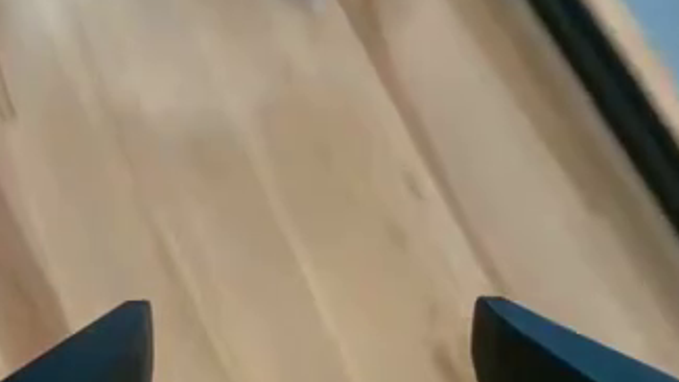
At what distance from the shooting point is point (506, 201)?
37.8cm

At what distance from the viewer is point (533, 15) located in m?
0.405

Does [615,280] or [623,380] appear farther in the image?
[615,280]

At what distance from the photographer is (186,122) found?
397 millimetres

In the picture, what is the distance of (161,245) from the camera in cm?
37.8

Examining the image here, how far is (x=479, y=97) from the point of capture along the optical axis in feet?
1.291

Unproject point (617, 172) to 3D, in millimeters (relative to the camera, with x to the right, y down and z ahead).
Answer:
(145, -10, 379)

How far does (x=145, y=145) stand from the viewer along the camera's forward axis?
0.395 m

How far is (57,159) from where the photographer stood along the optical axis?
15.54 inches

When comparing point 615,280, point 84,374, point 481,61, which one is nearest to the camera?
point 84,374

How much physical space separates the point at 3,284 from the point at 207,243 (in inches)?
4.92

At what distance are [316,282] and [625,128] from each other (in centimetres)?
18.5

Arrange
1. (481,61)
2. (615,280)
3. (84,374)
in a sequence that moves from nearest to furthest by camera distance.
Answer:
(84,374) → (615,280) → (481,61)

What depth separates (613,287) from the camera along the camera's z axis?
0.364 m

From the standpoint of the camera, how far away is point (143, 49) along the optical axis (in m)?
0.412

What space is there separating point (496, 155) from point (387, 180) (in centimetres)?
6.0

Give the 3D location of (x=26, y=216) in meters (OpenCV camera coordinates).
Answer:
(-0.187, 0.015, 0.386)

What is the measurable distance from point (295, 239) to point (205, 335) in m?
0.072

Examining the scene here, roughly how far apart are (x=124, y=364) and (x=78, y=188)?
33.1cm

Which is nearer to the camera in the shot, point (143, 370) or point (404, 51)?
point (143, 370)

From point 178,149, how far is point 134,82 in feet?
0.176

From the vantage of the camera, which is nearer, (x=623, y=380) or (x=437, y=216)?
(x=623, y=380)

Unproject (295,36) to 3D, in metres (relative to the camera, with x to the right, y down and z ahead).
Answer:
(-0.027, -0.092, 0.408)
